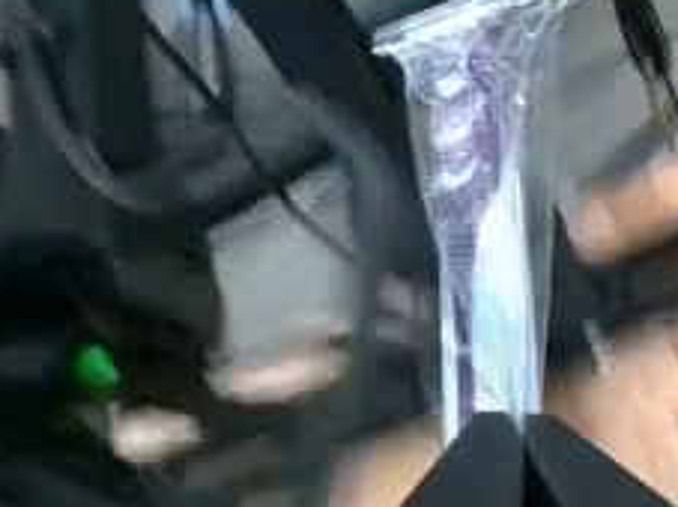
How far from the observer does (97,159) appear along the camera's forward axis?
1.012ft

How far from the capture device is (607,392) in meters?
0.569

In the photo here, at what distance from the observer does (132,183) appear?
0.308m

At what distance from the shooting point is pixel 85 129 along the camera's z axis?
312mm

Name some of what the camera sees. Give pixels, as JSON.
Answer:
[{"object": "clear wrapper", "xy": [470, 135]}]

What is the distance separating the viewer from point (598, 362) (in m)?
0.591

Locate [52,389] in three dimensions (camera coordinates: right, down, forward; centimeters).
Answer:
(-7.6, 3.7, 26.5)

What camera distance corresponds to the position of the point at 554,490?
0.272 feet

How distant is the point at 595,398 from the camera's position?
0.571 metres

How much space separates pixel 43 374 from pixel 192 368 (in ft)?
0.183

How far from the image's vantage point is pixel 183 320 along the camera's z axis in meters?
0.298

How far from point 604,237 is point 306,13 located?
0.317 m

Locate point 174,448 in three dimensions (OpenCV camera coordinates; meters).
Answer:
(-0.121, 0.147, 0.734)
